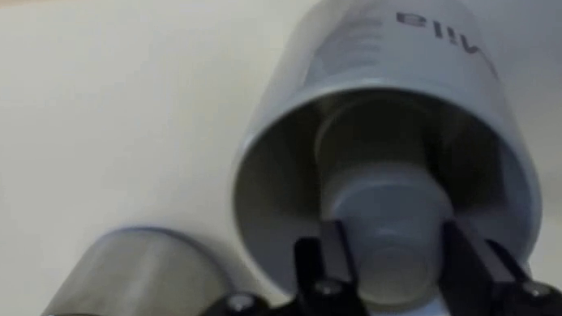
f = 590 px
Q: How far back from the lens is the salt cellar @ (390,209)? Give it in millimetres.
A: about 164 mm
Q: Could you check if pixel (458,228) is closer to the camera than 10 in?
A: yes
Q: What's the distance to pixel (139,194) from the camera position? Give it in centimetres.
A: about 29.0 cm
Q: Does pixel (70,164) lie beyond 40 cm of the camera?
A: no
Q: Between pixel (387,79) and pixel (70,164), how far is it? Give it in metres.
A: about 0.191 m
